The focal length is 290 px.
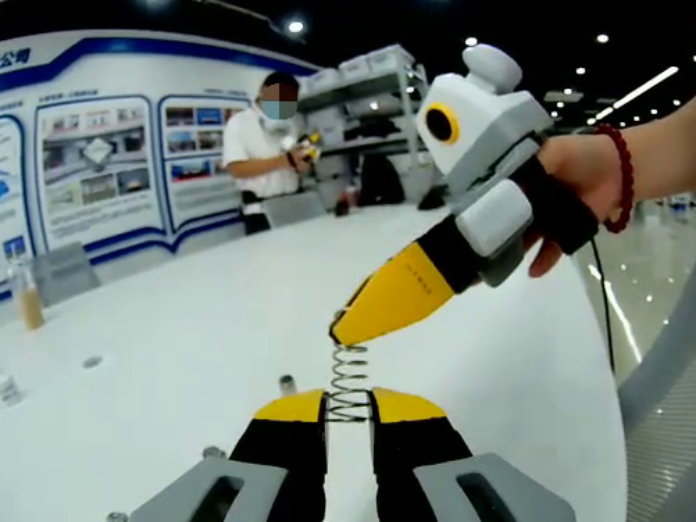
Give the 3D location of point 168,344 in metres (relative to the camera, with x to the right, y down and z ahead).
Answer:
(-0.264, 0.127, 0.367)

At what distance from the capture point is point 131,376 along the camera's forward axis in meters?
0.282

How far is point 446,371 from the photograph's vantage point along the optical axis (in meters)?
0.267

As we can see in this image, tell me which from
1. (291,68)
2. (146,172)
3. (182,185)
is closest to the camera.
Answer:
(146,172)

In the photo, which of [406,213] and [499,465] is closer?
[499,465]

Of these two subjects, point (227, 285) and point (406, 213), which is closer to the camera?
point (227, 285)

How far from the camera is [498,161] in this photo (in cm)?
14.3

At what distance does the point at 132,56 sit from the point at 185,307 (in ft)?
7.462

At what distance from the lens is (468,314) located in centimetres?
37.0

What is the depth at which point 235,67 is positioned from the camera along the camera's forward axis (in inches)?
87.51

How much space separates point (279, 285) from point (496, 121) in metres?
0.517

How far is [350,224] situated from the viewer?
1221 millimetres

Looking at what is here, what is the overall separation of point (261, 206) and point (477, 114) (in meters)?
1.407

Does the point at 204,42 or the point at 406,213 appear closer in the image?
the point at 406,213

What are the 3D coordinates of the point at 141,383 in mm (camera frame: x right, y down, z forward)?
(-250, 153, 271)

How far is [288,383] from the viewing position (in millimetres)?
196

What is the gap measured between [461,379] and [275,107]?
1.487 m

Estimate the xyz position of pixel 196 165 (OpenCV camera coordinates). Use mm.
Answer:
(-1235, -770, 2092)

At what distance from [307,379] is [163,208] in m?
2.165

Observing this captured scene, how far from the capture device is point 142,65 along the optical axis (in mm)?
1472

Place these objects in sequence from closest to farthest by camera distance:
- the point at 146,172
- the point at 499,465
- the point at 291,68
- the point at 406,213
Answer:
the point at 499,465 < the point at 406,213 < the point at 146,172 < the point at 291,68

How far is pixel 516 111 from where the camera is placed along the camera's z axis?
0.125 metres

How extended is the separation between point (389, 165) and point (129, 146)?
2.109 metres
